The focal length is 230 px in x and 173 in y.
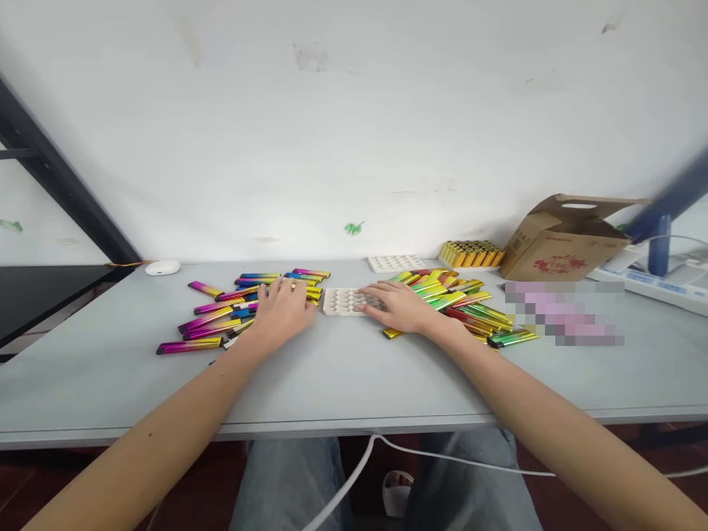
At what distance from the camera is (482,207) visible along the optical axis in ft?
1.66

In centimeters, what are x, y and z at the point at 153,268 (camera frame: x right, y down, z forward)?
(-43.2, 0.7, 47.8)

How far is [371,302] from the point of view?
1.389 ft

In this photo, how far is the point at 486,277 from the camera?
51.9cm

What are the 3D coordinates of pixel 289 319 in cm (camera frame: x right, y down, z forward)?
(-8.7, 9.6, 31.0)

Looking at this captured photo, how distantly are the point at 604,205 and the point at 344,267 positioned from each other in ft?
1.61

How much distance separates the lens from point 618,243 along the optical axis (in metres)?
0.42

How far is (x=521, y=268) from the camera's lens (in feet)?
1.64

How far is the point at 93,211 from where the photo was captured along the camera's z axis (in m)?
0.42

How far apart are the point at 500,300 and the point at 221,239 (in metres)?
0.60

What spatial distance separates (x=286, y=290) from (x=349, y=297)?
0.12 meters

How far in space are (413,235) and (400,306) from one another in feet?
0.88

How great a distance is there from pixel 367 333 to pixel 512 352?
0.21m

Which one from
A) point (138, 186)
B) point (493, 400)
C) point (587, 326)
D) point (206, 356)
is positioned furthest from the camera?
point (138, 186)

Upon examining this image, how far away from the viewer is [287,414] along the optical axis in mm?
247

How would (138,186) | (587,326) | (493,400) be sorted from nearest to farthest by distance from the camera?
(493,400), (587,326), (138,186)

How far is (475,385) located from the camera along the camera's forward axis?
0.908 ft

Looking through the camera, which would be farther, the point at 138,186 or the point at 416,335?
the point at 138,186

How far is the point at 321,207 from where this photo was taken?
1.632ft

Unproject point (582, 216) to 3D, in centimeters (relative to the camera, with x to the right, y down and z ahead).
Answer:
(41.6, -12.0, 46.0)

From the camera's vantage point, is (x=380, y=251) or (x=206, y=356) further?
(x=380, y=251)

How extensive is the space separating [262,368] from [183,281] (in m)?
0.33

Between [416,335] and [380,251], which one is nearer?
[416,335]
